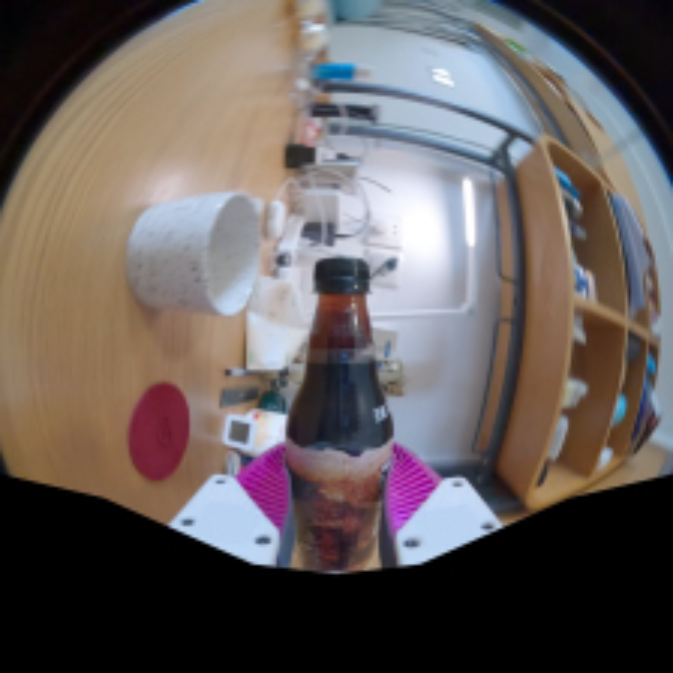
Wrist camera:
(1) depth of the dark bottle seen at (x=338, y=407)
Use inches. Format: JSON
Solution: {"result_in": 3.9}
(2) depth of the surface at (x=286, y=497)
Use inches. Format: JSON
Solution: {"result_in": 3.4}
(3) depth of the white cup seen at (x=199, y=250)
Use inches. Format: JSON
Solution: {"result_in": 4.3}
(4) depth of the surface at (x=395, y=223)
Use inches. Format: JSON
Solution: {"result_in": 23.0}
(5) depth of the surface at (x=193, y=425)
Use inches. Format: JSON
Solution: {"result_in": 8.8}
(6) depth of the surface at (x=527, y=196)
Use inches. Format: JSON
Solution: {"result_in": 16.3}
